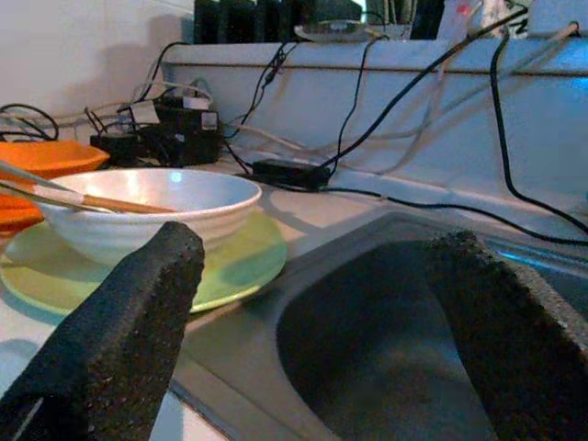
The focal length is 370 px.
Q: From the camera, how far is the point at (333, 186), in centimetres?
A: Approximately 62.4 cm.
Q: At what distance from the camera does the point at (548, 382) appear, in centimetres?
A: Estimated at 6.2 cm.
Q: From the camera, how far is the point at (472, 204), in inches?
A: Roughly 20.1 in.
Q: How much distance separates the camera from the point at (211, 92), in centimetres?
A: I'd say 79.6 cm.
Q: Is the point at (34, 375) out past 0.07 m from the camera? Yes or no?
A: no
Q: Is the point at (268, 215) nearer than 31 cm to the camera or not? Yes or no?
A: no
